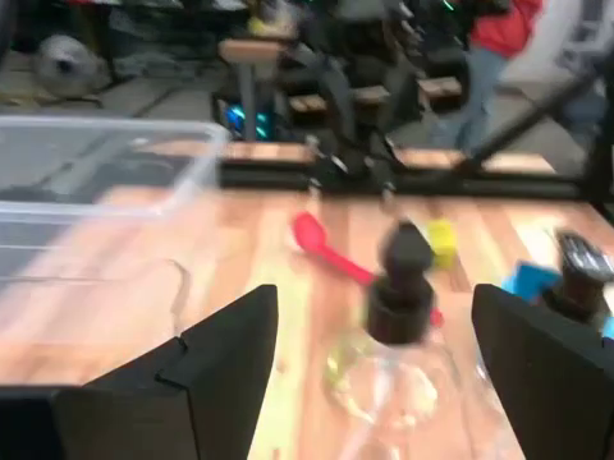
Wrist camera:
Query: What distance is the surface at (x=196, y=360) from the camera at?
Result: Roughly 67 mm from the viewpoint.
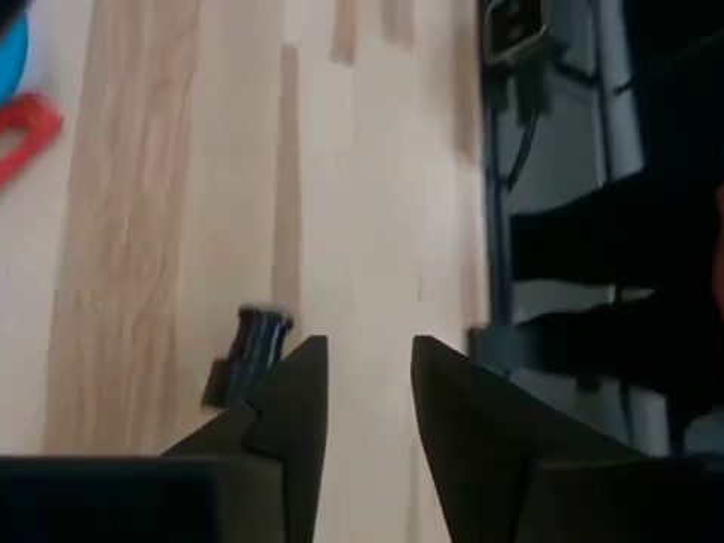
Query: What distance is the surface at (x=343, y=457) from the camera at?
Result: Roughly 229 mm from the viewpoint.
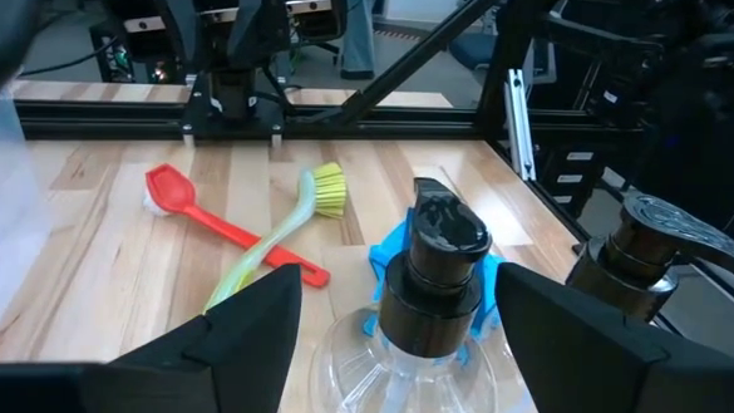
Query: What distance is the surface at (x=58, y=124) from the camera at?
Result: Roughly 482 mm from the viewpoint.
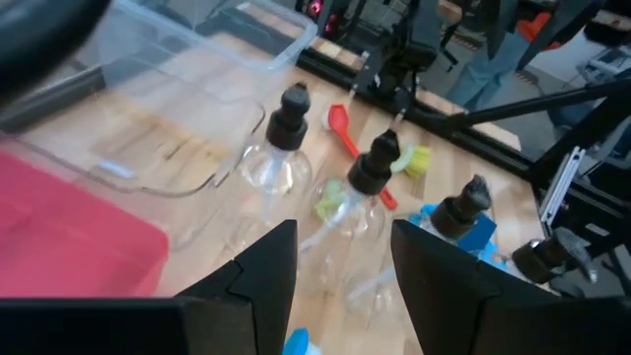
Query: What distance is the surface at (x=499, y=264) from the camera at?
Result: Roughly 271 mm from the viewpoint.
